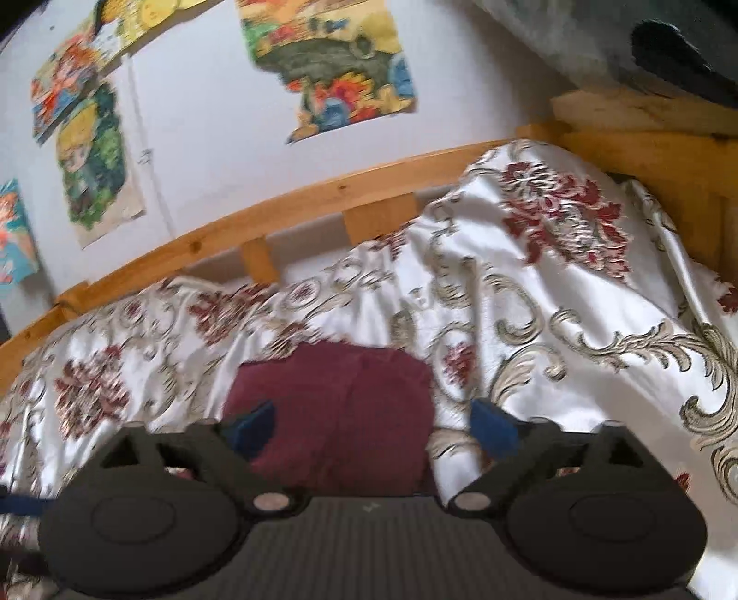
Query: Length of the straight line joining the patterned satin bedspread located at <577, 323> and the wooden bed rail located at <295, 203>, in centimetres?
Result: 44.7 centimetres.
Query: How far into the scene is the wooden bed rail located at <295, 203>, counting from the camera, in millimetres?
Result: 523 millimetres.
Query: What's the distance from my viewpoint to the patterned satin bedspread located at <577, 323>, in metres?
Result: 0.241 metres.
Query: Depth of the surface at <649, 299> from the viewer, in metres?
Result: 0.206 metres.
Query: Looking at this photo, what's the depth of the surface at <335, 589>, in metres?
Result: 0.039 metres.
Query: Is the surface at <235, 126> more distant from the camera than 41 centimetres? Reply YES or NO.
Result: YES.
